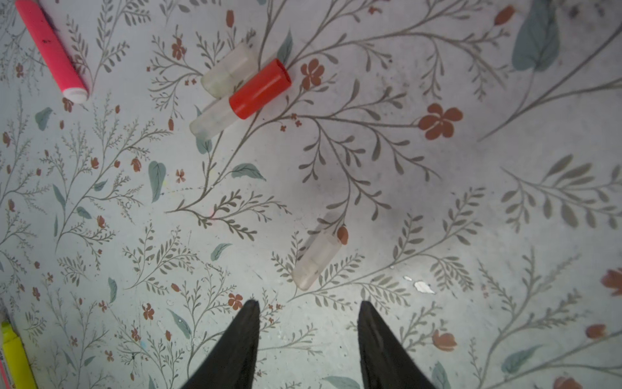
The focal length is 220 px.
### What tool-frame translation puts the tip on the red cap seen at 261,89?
The fingertips need to go 26 millimetres to the left, 79 millimetres up and 77 millimetres forward.

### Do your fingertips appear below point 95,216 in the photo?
Yes.

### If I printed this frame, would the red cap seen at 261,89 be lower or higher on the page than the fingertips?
In the frame, the red cap seen at 261,89 appears higher than the fingertips.

